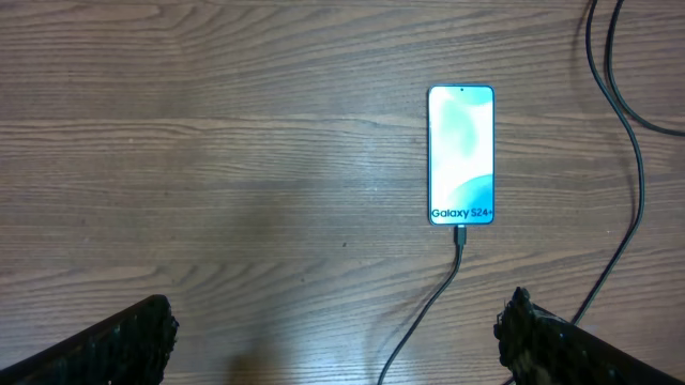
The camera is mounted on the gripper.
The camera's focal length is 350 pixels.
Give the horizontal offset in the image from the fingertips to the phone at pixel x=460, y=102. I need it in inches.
right by 5.2
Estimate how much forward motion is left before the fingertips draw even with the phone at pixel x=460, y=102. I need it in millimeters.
326
